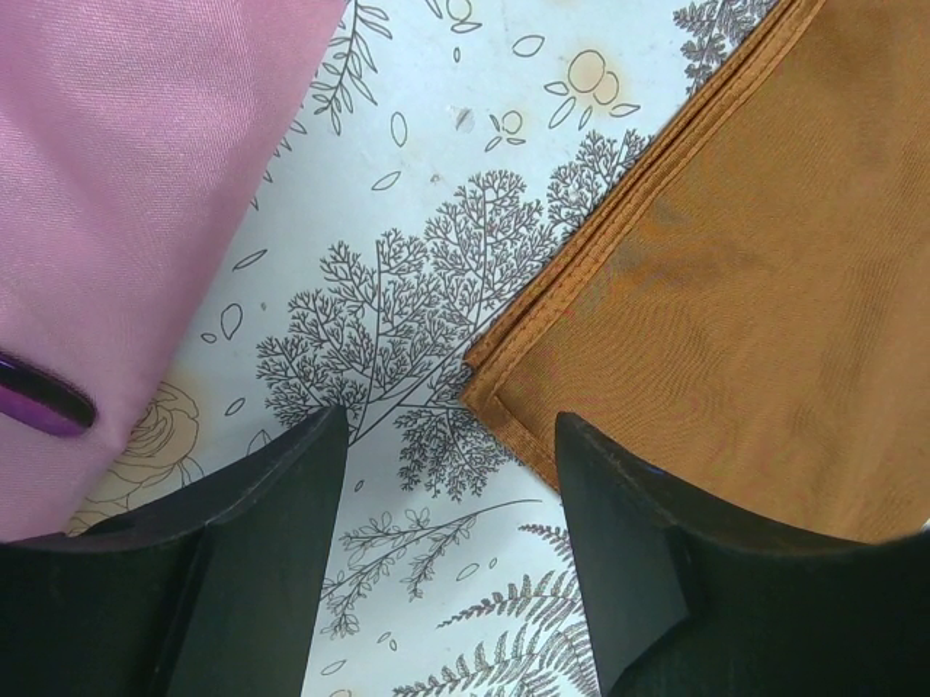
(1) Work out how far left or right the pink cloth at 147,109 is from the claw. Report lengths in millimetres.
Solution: It's 51 mm to the left.
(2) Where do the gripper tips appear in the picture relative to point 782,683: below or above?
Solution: In the picture, the gripper tips are above point 782,683.
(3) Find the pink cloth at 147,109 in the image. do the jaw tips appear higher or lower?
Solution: In the image, the jaw tips appear lower than the pink cloth at 147,109.
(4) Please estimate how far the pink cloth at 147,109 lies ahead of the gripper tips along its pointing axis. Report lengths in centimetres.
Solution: 1.1 cm or so.
